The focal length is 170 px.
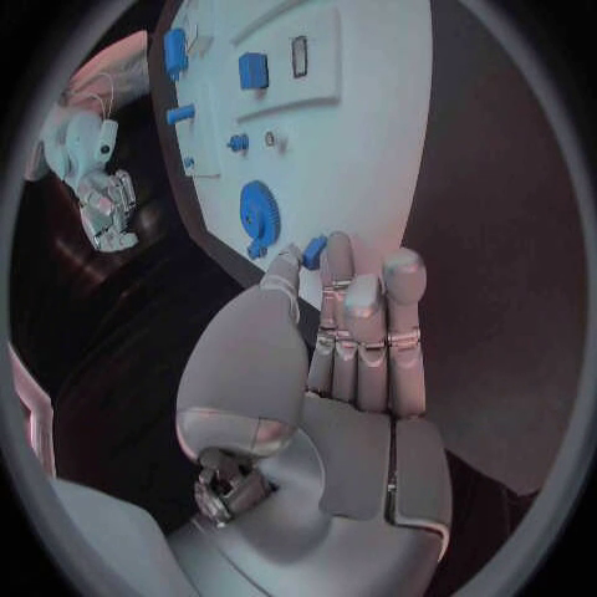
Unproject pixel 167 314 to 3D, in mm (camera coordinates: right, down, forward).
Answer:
(-704, 62, 720)

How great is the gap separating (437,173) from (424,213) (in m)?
0.03

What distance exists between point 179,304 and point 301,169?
0.90 metres

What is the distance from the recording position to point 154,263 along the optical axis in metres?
0.91

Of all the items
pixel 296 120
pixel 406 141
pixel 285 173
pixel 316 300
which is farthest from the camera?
pixel 316 300

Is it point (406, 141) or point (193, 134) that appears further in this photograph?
point (193, 134)

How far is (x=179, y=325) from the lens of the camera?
0.69 meters

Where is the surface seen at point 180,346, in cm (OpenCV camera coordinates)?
(-53.7, 16.7, 62.8)

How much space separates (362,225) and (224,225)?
0.822ft

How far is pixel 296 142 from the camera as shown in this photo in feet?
0.39

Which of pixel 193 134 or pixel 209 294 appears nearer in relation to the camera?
pixel 193 134

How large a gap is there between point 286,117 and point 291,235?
0.10 metres

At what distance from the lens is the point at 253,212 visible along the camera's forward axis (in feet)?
0.59

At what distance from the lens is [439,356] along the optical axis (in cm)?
14.0

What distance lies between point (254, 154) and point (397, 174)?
0.469ft

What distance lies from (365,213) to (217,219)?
0.906 feet

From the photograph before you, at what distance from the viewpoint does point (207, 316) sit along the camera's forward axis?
717 millimetres

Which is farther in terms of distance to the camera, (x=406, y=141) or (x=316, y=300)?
(x=316, y=300)

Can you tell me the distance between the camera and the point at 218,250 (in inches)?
14.30

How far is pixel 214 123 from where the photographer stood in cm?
15.4

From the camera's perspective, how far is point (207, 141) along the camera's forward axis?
18.0cm

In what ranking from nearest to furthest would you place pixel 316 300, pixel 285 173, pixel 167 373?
pixel 285 173 < pixel 316 300 < pixel 167 373

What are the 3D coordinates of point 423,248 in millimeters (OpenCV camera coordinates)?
(92, -31, 107)
